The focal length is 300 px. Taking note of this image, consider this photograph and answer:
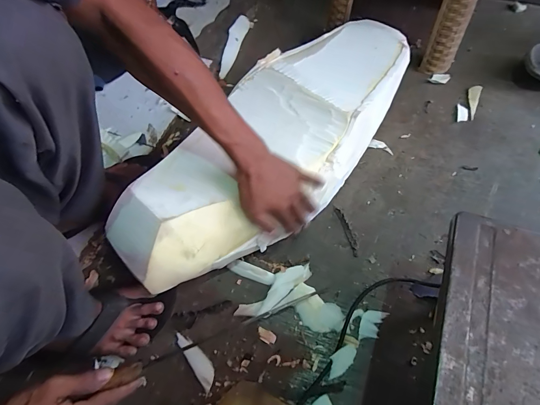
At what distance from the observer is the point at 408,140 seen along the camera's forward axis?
2.155 feet

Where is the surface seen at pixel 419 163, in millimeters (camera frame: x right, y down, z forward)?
(314, -82, 632)

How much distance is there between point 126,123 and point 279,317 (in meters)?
0.568

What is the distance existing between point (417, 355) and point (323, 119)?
42.3 centimetres

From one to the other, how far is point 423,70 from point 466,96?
0.383 ft

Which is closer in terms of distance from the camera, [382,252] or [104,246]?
[382,252]

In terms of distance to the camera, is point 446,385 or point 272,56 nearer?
point 446,385

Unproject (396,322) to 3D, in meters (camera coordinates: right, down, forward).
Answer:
(0.207, 0.197, 0.495)

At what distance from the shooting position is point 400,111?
686mm

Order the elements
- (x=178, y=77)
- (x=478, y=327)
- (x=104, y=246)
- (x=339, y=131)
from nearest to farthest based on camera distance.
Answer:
(x=478, y=327) < (x=178, y=77) < (x=339, y=131) < (x=104, y=246)

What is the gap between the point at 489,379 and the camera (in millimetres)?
253

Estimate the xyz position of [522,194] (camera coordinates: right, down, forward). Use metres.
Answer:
(0.488, -0.016, 0.584)

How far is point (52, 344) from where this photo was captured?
0.494m

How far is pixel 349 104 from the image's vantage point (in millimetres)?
558

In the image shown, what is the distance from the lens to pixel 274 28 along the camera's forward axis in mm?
877

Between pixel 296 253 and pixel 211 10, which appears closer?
pixel 296 253

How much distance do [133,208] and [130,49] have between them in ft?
0.710

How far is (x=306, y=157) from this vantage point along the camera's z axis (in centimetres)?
53.2

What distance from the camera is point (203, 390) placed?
474 millimetres

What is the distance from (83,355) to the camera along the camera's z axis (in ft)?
1.638

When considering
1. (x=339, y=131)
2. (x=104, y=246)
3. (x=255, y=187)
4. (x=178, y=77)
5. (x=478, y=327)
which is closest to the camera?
(x=478, y=327)

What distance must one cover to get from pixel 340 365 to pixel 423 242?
262mm

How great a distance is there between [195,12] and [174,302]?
0.846m
